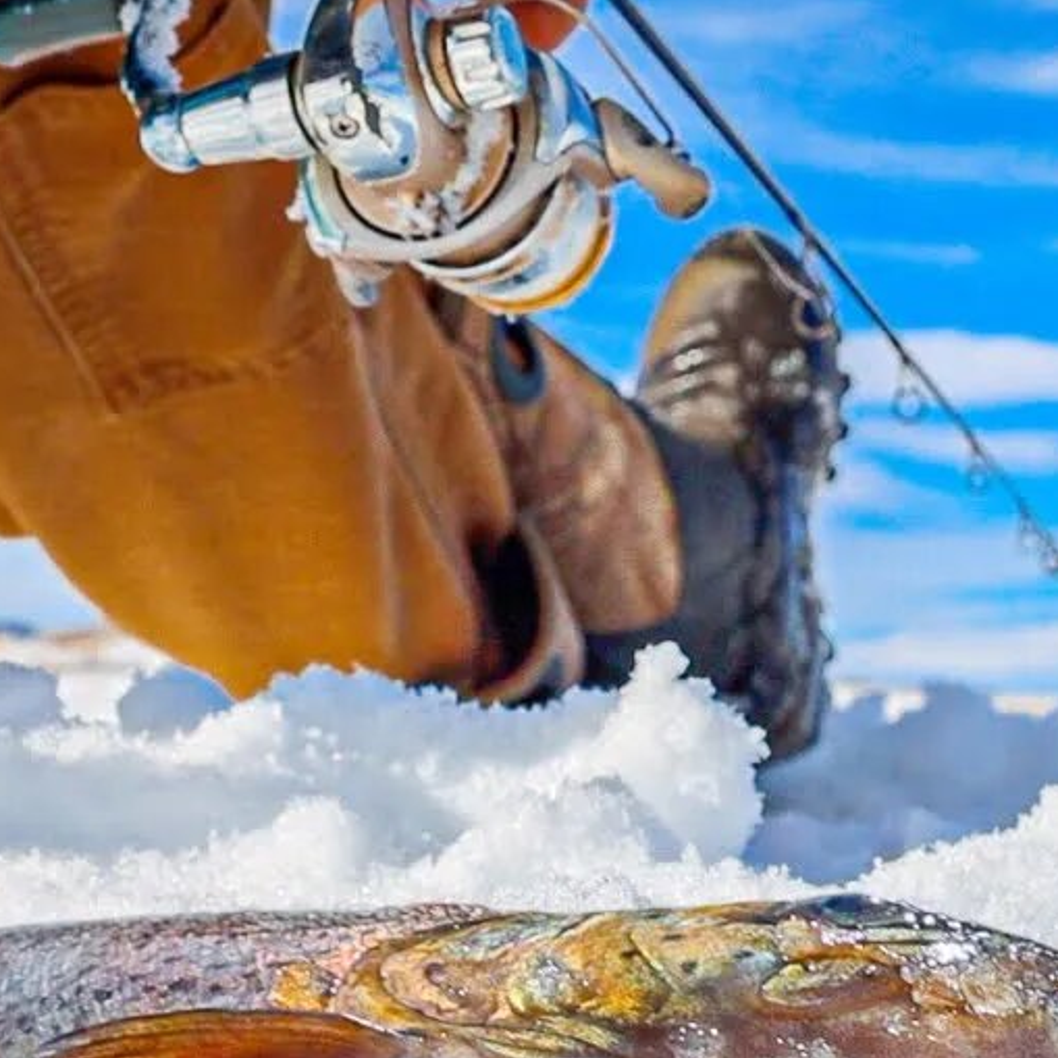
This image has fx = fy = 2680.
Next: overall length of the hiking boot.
Around 0.27m
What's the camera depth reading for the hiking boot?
Around 1.35m
